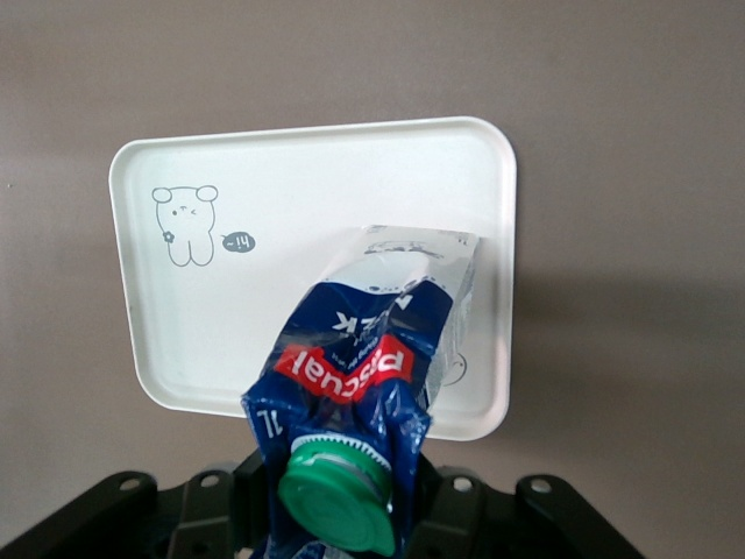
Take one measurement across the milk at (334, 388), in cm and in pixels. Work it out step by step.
Physical span ≈ 5.2 cm
Edges: (263, 370), (427, 412)
Span in pixels = √((427 − 263)² + (412 − 370)²) = 169 px
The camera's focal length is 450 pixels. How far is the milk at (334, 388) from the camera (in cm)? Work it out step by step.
Distance from the camera = focal length × physical span / span in pixels = 450 × 5.2 / 169 = 13.8 cm
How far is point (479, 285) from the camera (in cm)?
30.4
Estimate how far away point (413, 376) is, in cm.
13.7
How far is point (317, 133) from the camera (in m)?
0.313
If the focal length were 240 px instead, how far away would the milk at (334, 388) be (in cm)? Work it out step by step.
Distance from the camera = focal length × physical span / span in pixels = 240 × 5.2 / 169 = 7.4 cm
